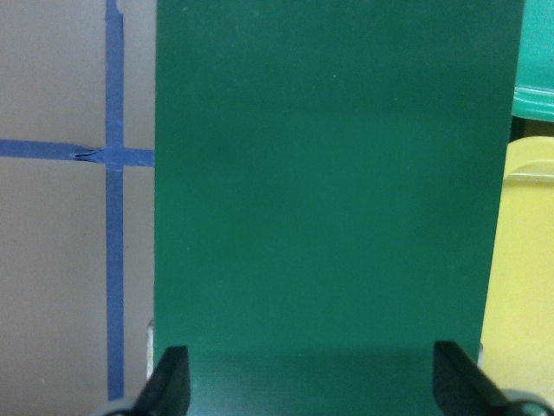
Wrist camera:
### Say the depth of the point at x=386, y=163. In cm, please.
17.1 cm

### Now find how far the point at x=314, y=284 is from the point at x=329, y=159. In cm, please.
5.5 cm

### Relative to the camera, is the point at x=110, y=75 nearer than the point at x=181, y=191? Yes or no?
no

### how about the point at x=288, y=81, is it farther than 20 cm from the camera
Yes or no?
no

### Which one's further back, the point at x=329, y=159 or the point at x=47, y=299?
the point at x=47, y=299

